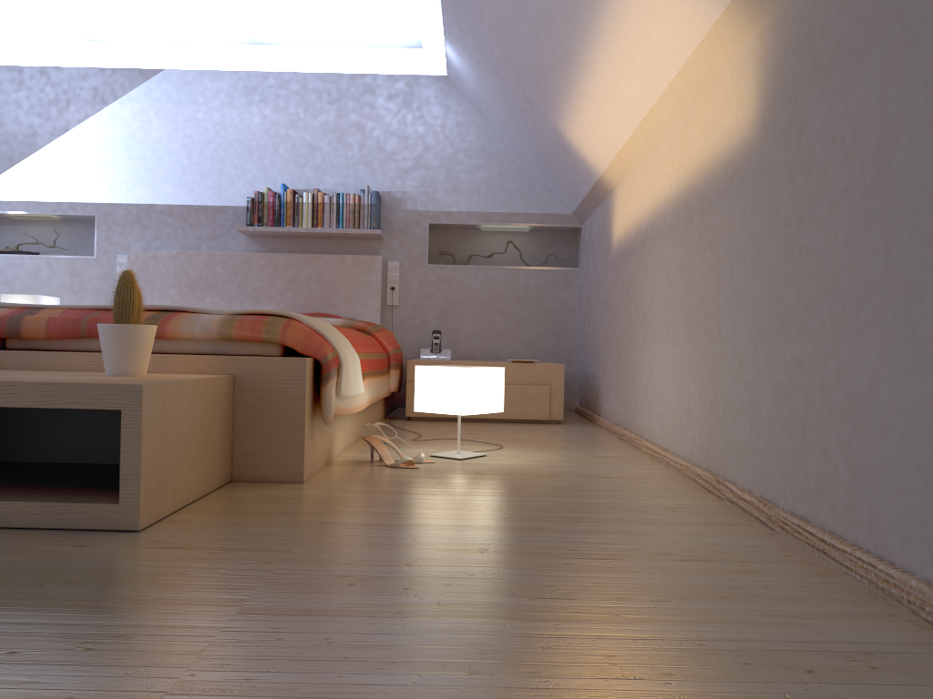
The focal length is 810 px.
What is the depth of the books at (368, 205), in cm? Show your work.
Endpoints: (366, 186), (366, 229)
Real size ~ 27.6 cm
Size in pixels = 229 - 186 = 43 px
Distance from the camera = focal length * real size / size in pixels = 810 * 27.6 / 43 = 519.9 cm
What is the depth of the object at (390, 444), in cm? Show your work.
Endpoints: (362, 427), (433, 462)
Real size ~ 27.6 cm
Size in pixels = sqrt((433 - 362)**2 + (462 - 427)**2) = 79 px
Distance from the camera = focal length * real size / size in pixels = 810 * 27.6 / 79 = 283.0 cm
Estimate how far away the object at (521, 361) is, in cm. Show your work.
Endpoints: (507, 361), (539, 361)
Real size ~ 18.1 cm
Size in pixels = 539 - 507 = 32 px
Distance from the camera = focal length * real size / size in pixels = 810 * 18.1 / 32 = 458.2 cm
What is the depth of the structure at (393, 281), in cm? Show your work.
Endpoints: (393, 261), (392, 306)
Real size ~ 29.7 cm
Size in pixels = sqrt((393 - 392)**2 + (306 - 261)**2) = 45 px
Distance from the camera = focal length * real size / size in pixels = 810 * 29.7 / 45 = 534.6 cm
